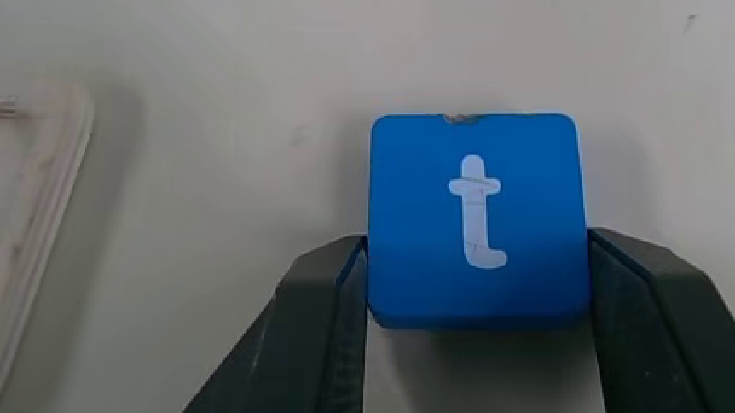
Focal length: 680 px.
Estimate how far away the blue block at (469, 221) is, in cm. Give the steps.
Physical size ≈ 3.1 cm
Edge pixels: (369, 221), (584, 221)
Size in pixels = 584 - 369 = 215 px
Depth = focal length × physical size / size in pixels = 680 × 3.1 / 215 = 9.8 cm
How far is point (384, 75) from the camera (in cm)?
13.3
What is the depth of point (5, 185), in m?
0.112
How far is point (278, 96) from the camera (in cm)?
13.1
